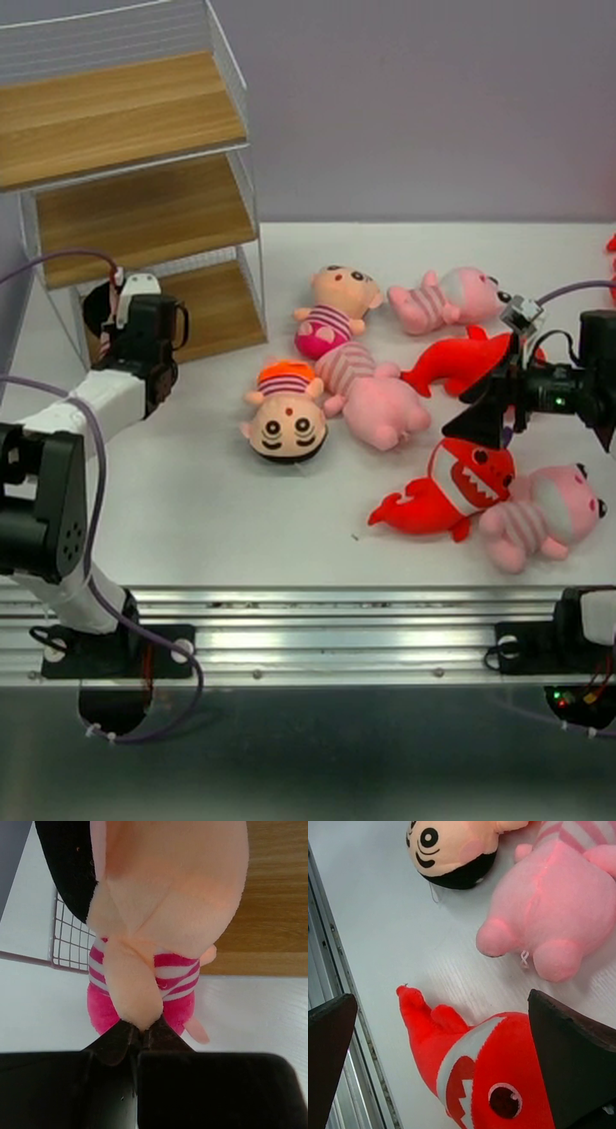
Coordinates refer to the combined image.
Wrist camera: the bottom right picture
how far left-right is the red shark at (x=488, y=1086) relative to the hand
Should be 3.0 cm right.
